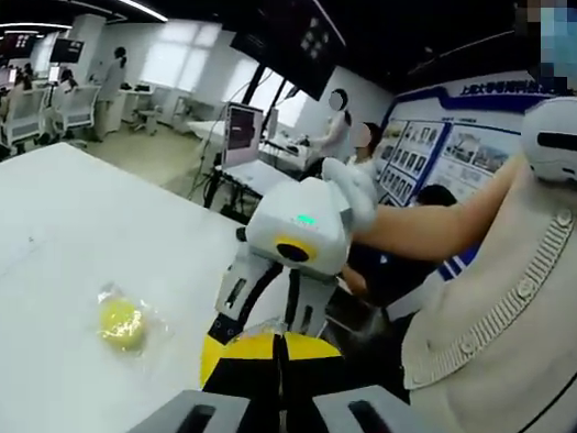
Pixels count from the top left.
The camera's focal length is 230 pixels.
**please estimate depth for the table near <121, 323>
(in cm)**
Approximately 26.0cm.

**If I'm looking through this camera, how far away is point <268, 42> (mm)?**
592mm or so.

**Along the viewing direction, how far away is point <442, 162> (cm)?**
Depth: 188.8cm.

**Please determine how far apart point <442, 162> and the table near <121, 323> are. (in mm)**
Straight line: 2505mm.

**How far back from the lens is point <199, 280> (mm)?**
Point <199, 280> sits about 470mm away.

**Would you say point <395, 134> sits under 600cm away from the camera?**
yes

